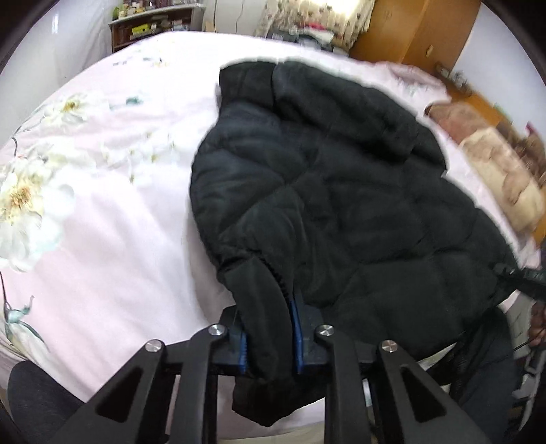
For this image, determine the depth of the bed at (x=113, y=204). ~152 mm
For this image, determine the depth of the black jacket at (x=327, y=191). ~190 mm
For this image, determine the depth of the surface at (x=266, y=267). ~98 mm
For this image, determine the depth of the surface at (x=139, y=249). ~141 mm
For this image, determine the depth of the surface at (x=239, y=149). ~167 mm
For this image, determine the depth of the surface at (x=350, y=224). ~180 mm
Taking the surface at (x=200, y=346) as the closer one, how much farther is the surface at (x=310, y=152)? ~141 mm
How far is the bed at (x=113, y=204) to the black jacket at (x=327, y=191)? ~202 mm
